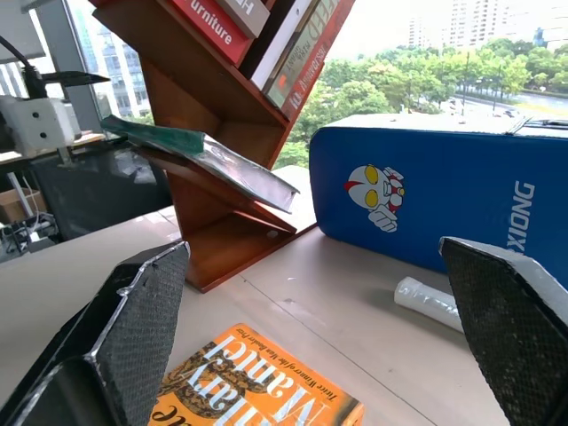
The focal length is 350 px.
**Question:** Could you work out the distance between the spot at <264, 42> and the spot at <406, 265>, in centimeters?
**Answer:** 34.5 centimeters

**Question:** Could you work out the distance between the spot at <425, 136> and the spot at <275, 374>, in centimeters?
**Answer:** 29.8 centimeters

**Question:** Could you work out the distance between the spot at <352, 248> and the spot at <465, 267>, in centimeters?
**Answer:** 43.6 centimeters

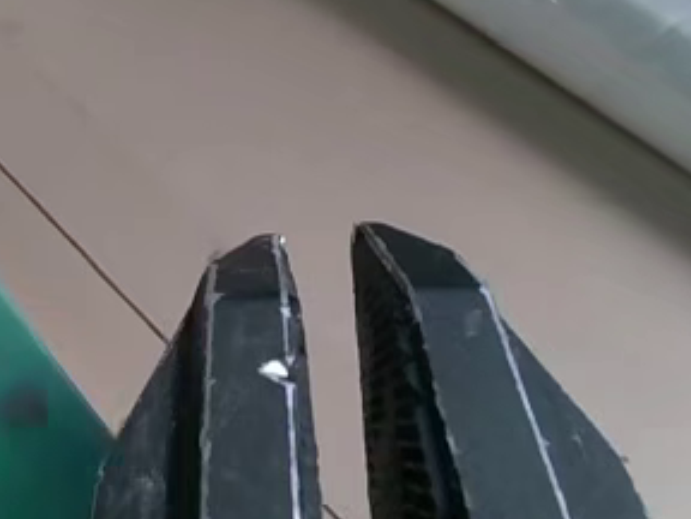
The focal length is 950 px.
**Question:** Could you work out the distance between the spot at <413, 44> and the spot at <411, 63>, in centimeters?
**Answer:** 0.6 centimeters

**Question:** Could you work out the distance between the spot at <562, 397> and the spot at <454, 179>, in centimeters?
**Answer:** 11.4 centimeters

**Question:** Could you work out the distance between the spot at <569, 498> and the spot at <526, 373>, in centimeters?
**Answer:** 1.1 centimeters

